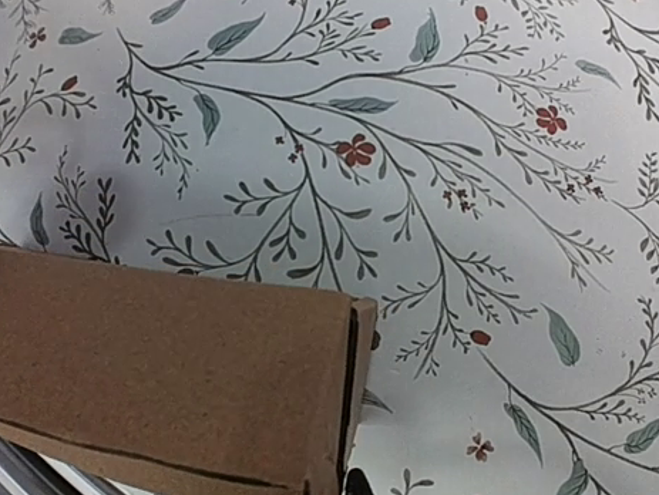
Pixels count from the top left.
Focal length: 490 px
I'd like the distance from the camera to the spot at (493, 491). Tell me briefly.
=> The depth is 17.2 centimeters.
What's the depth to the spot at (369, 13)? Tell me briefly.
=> 21.4 centimeters.
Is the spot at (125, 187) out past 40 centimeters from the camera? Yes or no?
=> no
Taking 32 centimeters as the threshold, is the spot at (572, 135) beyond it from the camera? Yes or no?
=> no
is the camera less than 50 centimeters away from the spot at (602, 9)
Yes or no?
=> yes
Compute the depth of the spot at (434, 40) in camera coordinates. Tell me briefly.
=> I'd estimate 20.7 centimeters.
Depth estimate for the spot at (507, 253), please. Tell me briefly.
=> It's 18.8 centimeters away.
